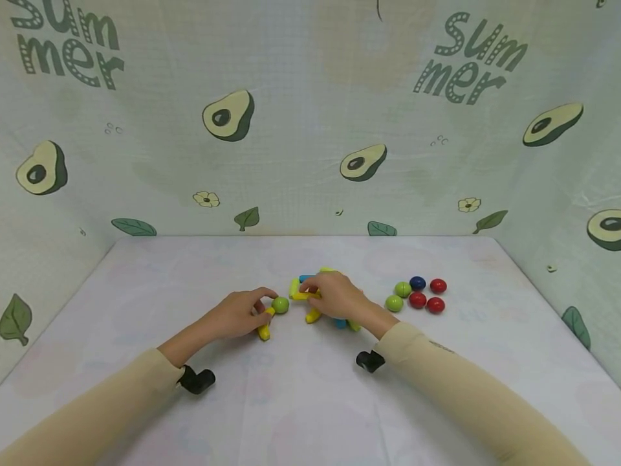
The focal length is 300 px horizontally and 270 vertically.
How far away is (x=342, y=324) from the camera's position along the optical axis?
561 mm

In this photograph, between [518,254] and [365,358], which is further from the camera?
[518,254]

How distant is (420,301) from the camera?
23.38 inches

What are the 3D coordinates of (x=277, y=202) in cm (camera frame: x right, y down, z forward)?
(-7.6, -7.9, 69.4)

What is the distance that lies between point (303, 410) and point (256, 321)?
16.5 centimetres

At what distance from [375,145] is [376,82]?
128 mm

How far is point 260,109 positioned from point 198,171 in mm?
203

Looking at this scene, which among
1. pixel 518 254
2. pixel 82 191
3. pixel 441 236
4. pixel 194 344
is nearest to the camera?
pixel 194 344

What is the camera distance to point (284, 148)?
58.4cm

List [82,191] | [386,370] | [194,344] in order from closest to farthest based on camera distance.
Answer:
[194,344]
[386,370]
[82,191]

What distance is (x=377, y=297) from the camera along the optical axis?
2.049 ft

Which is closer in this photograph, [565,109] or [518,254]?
[565,109]

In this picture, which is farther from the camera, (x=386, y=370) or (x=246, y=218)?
(x=246, y=218)

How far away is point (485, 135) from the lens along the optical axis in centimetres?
57.9

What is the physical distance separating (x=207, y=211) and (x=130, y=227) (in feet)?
0.727

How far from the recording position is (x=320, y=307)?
1.702ft

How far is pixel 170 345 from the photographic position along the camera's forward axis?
16.28 inches

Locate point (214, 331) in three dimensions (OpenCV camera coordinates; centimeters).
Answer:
(-14.5, 16.5, 45.1)

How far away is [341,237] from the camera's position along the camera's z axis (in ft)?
2.583

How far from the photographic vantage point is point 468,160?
24.42 inches

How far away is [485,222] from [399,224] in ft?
0.763

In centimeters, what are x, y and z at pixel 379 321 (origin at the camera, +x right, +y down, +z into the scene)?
(10.2, 14.6, 43.5)

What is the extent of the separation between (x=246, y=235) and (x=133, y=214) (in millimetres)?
268
